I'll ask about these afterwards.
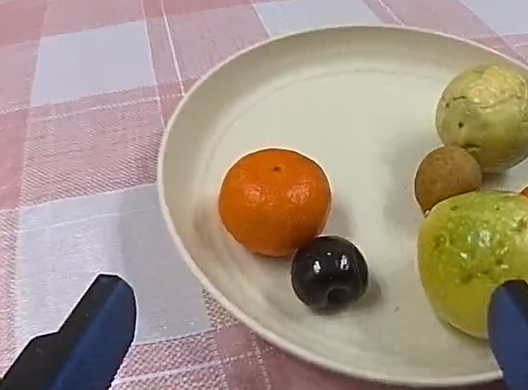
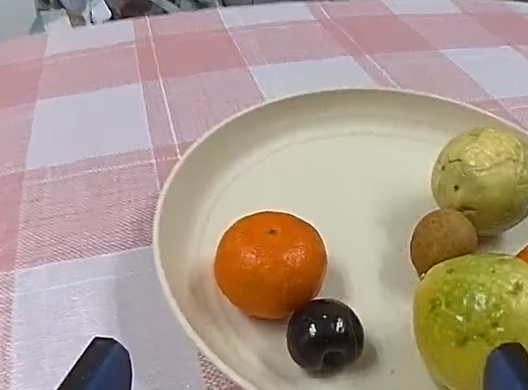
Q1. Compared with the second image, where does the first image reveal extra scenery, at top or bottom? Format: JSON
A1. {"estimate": "bottom"}

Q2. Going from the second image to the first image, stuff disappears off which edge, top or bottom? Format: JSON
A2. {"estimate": "top"}

